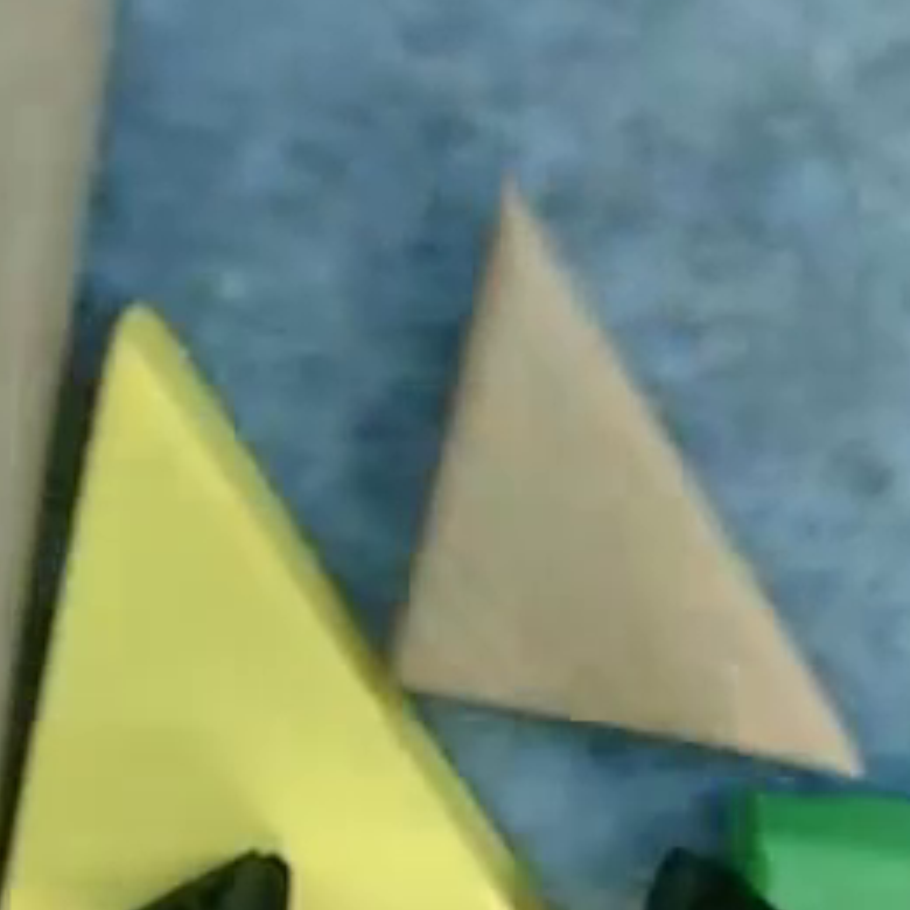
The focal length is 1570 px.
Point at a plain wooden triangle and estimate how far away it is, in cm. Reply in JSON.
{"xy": [579, 558], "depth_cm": 10.5}
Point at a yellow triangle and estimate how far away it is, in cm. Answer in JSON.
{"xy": [225, 750], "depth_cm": 11.4}
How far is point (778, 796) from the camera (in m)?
0.121
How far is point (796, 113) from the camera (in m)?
0.099
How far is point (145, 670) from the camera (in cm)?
11.1
